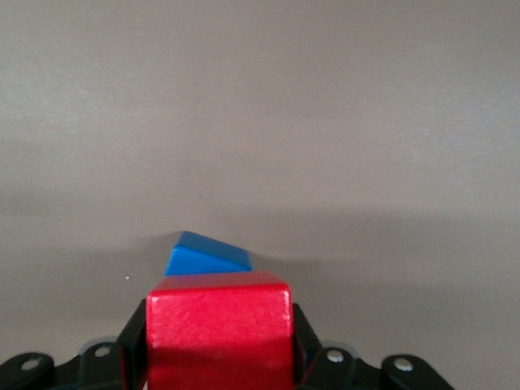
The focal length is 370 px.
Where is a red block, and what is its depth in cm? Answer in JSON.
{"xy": [220, 328], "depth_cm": 13.0}
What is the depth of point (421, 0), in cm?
25.8
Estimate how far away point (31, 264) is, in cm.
25.9
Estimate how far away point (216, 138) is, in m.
0.259
